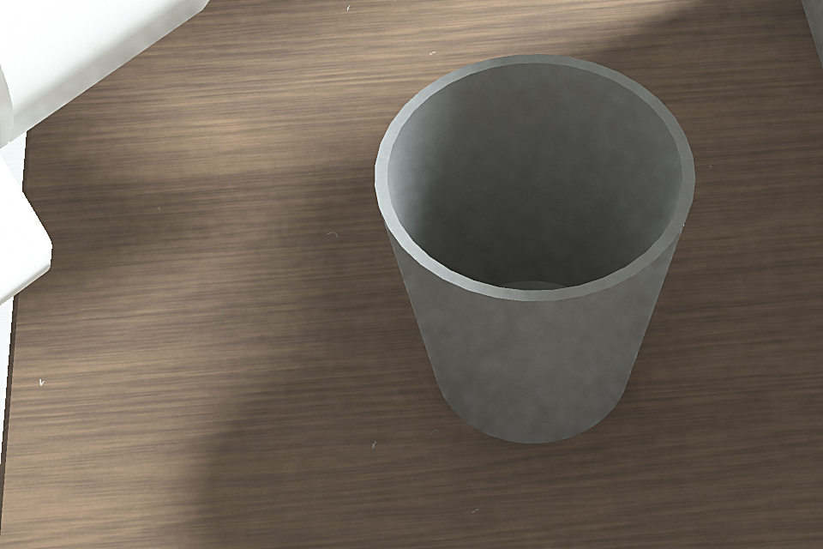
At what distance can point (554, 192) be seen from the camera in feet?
1.64

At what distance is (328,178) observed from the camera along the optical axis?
0.55 metres

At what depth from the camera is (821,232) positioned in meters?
0.53

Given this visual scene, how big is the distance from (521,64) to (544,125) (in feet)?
0.07

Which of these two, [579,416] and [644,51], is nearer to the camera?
[579,416]

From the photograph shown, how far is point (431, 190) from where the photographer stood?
48.2 cm

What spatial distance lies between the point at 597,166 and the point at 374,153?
0.09m

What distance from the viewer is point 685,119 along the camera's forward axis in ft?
1.84

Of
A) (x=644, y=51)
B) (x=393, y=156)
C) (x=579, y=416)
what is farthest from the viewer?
(x=644, y=51)

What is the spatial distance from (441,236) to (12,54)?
0.14 meters

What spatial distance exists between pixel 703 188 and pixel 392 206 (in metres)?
0.14

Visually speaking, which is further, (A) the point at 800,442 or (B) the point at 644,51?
(B) the point at 644,51

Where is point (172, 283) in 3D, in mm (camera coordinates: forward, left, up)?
(533, 67, -3)

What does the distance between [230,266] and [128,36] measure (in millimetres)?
122

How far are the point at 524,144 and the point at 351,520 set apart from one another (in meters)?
0.11

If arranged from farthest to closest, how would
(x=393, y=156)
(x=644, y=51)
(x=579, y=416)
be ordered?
(x=644, y=51) > (x=579, y=416) > (x=393, y=156)

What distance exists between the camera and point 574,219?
0.50 metres

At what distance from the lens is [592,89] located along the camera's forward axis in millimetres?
470

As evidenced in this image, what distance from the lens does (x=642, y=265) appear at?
431 mm

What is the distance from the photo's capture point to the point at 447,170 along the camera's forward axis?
0.48 meters

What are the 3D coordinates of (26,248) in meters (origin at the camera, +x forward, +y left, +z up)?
(0.425, 0.087, 0.006)

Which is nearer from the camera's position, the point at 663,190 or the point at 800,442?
the point at 663,190

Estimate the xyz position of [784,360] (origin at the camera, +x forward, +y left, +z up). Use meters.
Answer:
(0.509, -0.100, -0.023)
